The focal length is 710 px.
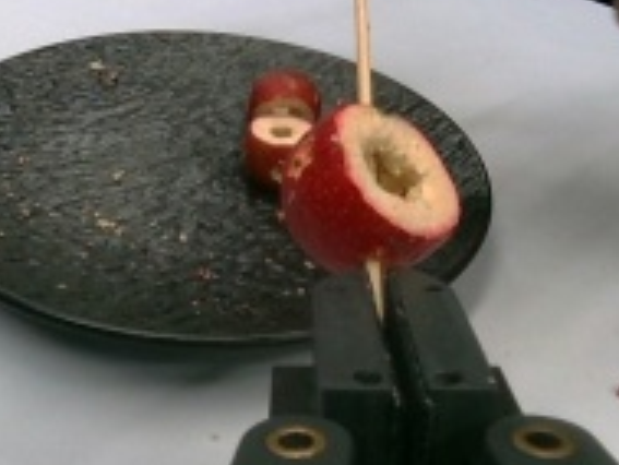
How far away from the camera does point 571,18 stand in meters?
0.504

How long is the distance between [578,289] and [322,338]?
197mm

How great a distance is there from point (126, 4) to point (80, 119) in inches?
6.29

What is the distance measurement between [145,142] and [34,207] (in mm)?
61

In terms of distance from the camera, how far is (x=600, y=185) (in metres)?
0.323

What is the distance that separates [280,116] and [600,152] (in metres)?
0.169

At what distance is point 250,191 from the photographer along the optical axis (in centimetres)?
27.0

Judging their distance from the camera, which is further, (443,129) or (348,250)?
(443,129)

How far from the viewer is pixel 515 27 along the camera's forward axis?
47.6cm

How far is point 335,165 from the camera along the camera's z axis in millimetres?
109

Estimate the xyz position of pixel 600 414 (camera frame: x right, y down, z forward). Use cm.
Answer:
(8.8, 5.5, 21.1)

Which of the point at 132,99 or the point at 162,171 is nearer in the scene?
the point at 162,171

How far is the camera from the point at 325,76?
333 mm

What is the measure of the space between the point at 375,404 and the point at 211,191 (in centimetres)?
19.6

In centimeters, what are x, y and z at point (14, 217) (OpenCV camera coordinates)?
(-9.5, -0.5, 22.9)

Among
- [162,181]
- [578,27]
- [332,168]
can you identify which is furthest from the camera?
[578,27]

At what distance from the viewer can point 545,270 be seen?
26.7 cm

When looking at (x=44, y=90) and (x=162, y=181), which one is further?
(x=44, y=90)

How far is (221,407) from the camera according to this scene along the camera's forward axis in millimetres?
196

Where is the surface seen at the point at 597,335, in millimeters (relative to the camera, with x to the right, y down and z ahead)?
(98, 35, 240)

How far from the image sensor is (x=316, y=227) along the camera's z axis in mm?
115

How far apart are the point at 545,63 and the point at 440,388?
39.5 cm

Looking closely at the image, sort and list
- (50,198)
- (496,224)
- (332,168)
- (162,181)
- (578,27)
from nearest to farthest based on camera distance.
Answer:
(332,168)
(50,198)
(162,181)
(496,224)
(578,27)
